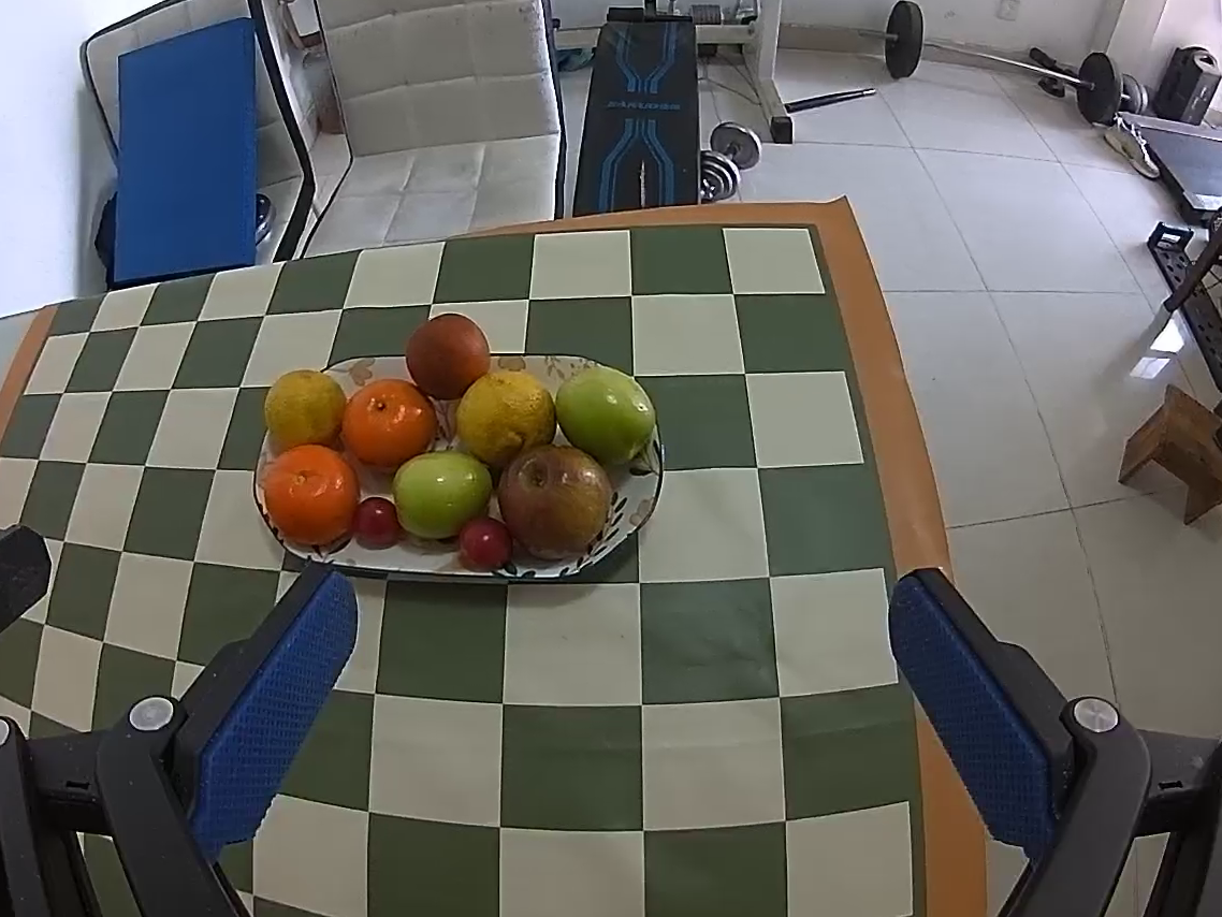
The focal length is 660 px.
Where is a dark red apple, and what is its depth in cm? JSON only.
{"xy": [556, 496], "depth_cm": 34.8}
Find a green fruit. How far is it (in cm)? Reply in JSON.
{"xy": [604, 413], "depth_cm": 37.8}
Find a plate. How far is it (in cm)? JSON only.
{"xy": [634, 481], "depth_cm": 39.8}
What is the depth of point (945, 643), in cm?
8.7
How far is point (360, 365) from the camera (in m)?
0.446
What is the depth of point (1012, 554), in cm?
106.4
